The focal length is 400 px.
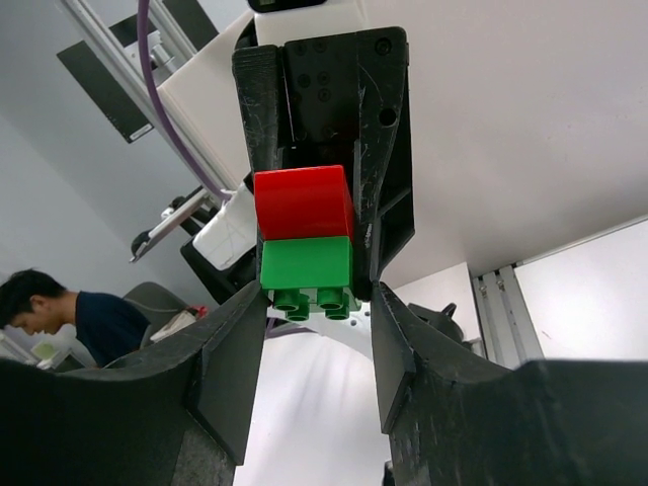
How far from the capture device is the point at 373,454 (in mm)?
515

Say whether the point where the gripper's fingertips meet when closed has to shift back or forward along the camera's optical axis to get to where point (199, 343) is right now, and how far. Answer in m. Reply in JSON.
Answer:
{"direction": "back", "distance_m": 0.062}

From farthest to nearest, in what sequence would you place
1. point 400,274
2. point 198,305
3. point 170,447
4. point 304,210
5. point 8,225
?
point 198,305 > point 8,225 > point 400,274 > point 304,210 > point 170,447

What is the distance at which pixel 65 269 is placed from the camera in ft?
8.014

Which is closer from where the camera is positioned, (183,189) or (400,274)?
(400,274)

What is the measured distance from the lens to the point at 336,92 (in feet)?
0.652

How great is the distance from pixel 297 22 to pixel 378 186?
10.3 cm

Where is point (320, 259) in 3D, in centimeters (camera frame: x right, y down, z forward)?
(-0.4, 0.7, 14.0)

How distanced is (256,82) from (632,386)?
0.618 feet

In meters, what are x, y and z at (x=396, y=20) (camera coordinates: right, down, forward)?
(0.090, -0.310, 0.557)

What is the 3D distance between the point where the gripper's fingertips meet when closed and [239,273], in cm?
43.6

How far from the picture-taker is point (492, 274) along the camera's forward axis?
0.687 meters

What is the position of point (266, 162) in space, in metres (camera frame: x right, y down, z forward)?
(-0.030, -0.035, 0.181)

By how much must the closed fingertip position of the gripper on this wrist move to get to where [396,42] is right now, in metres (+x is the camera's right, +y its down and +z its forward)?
(0.034, -0.108, 0.028)

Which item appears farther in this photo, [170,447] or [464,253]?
[464,253]

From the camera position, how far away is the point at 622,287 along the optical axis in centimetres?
50.1

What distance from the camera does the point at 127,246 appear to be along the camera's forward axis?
8.887ft

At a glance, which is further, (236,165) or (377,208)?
(236,165)

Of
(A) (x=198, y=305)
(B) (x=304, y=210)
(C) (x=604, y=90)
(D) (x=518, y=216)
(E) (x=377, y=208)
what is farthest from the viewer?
(A) (x=198, y=305)

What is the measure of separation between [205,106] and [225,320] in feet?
2.009

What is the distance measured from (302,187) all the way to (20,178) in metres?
2.924

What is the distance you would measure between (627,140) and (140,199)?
249.4 cm

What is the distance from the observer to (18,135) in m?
2.380

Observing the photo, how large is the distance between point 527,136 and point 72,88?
2.444 metres

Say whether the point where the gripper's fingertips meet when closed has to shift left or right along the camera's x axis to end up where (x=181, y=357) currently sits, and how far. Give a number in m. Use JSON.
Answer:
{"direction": "left", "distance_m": 0.024}

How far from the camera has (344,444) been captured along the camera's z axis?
55.3cm

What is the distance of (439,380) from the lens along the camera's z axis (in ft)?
0.208
